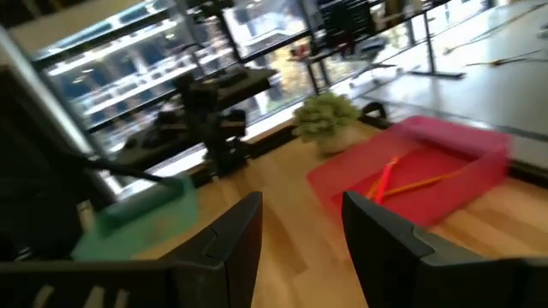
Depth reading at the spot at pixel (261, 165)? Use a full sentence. Seen from the camera, the spot at pixel (261, 165) lies at a depth of 74.9 cm.
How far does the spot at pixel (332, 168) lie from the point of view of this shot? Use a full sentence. The z-distance from the camera to the spot at pixel (332, 168) is 50.6 cm.
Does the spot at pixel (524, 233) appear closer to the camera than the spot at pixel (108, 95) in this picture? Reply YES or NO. YES
